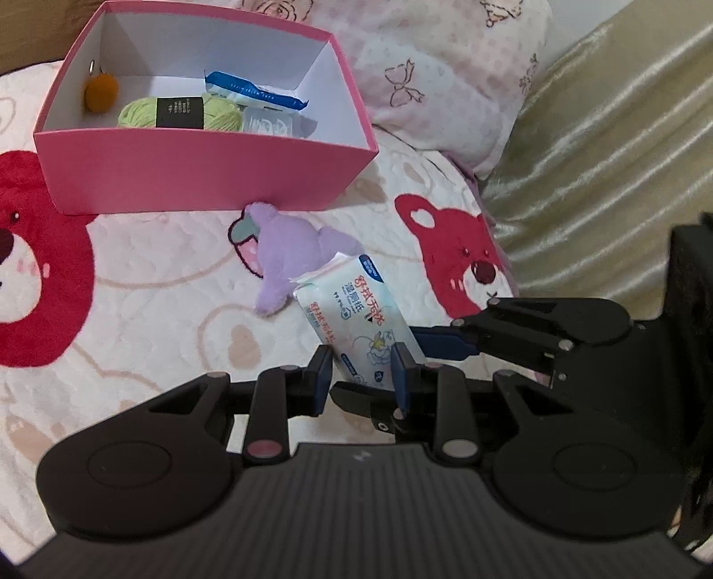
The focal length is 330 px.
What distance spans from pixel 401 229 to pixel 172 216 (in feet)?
0.853

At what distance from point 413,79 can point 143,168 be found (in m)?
0.376

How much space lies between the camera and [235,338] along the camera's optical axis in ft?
0.824

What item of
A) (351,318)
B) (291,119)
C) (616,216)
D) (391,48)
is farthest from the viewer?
(616,216)

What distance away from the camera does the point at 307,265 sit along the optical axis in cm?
28.2

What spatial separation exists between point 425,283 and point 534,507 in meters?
0.350

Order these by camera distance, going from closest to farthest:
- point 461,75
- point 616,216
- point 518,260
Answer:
point 461,75, point 616,216, point 518,260

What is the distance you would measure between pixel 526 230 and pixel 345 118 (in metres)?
0.646

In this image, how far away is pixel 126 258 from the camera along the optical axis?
22.7 cm

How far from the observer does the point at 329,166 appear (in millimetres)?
278

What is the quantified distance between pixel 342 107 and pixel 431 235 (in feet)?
0.647

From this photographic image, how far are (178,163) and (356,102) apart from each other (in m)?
0.182

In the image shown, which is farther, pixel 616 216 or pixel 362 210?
pixel 616 216

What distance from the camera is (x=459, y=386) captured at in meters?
0.085

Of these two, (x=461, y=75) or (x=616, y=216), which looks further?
(x=616, y=216)

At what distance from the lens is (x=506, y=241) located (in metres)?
0.796

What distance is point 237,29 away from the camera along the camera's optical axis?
28.0cm

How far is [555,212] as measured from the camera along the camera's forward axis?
28.08 inches

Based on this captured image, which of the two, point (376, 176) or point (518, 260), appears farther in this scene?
point (518, 260)

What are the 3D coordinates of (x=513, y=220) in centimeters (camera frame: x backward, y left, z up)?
(-83.3, -42.0, 14.9)

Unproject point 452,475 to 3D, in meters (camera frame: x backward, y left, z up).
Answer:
(-0.052, -0.017, -0.038)

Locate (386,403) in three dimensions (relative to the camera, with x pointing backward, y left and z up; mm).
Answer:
(-130, -11, -54)

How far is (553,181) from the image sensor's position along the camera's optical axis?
0.728 meters
